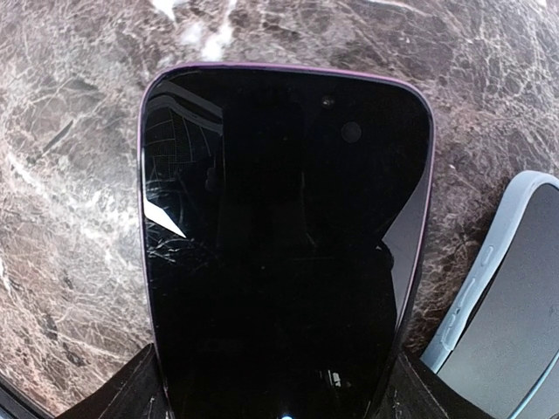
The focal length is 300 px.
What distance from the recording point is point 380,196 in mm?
71

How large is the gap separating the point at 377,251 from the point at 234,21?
7.8 cm

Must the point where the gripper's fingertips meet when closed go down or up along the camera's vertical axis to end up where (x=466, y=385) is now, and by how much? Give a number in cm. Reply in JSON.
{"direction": "down", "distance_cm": 1.8}

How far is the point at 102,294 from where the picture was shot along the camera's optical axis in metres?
0.092

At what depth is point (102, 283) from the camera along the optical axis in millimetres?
92

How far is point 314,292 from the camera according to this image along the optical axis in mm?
76

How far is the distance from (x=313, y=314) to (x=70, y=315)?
9.3 cm

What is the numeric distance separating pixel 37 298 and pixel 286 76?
12.4cm

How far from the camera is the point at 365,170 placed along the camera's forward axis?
69 millimetres

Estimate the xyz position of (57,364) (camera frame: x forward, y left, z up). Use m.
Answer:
(0.099, 0.097, -0.070)

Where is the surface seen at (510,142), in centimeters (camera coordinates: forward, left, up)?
(8.1, -8.5, 2.4)

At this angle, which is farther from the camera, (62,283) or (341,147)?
(62,283)

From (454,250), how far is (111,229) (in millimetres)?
115

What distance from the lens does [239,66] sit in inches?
2.48

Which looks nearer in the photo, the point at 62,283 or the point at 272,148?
the point at 272,148

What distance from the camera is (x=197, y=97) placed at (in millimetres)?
65

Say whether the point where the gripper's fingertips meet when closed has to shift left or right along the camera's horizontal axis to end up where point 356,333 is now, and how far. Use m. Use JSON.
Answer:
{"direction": "right", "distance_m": 0.024}

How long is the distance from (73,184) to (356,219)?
9.0cm

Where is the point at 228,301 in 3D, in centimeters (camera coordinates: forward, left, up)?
(7.7, 1.1, -2.4)

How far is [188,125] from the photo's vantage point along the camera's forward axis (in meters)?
0.067

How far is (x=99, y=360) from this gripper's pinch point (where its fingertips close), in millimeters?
71

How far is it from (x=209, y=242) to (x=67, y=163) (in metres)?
0.060

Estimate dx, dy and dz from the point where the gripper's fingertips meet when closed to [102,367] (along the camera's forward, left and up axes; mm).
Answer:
(5, 70, -13)

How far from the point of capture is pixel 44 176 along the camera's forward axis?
0.281 feet
